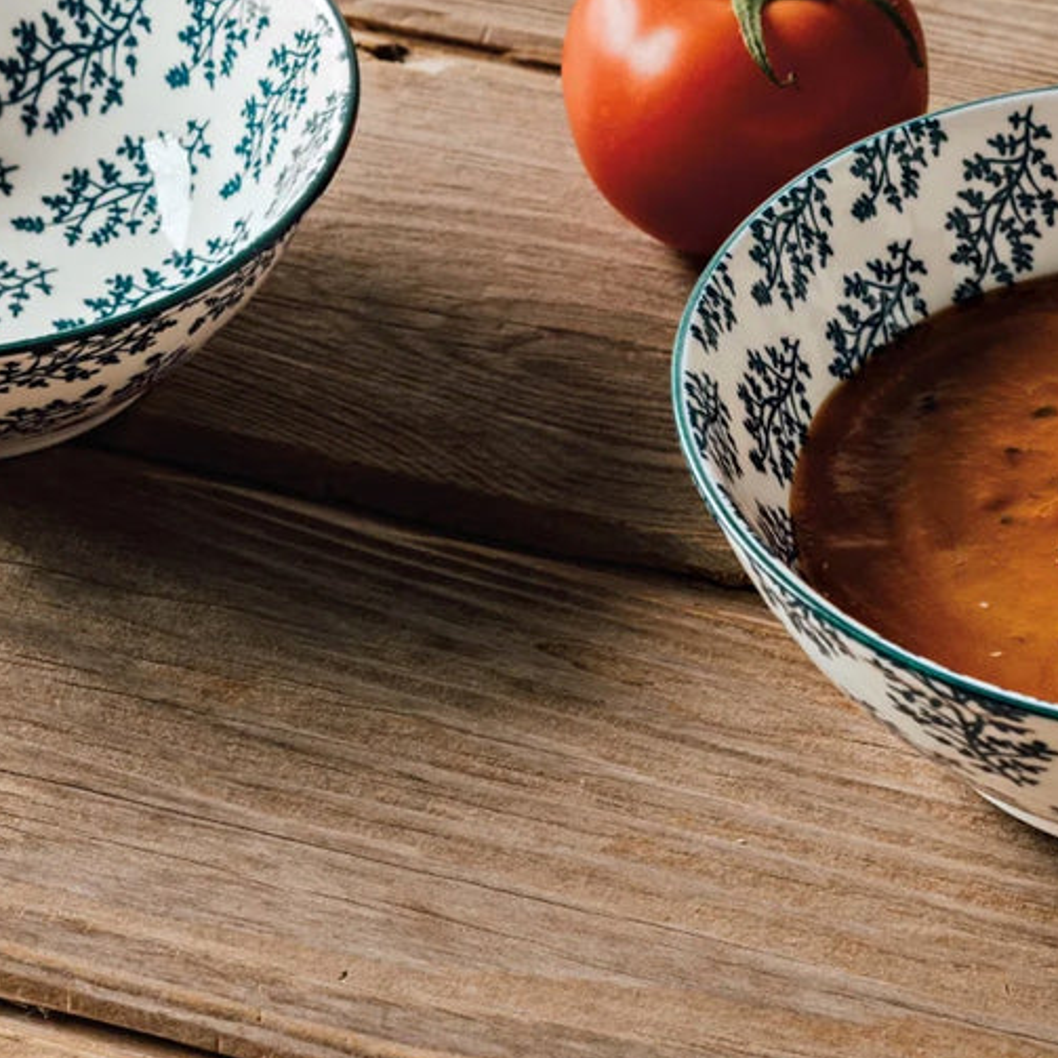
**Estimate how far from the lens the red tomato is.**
700 millimeters

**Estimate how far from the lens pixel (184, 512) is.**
666 millimeters

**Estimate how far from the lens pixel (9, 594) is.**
647 millimeters

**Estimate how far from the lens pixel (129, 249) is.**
739 millimeters

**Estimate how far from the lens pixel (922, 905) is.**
609 millimeters

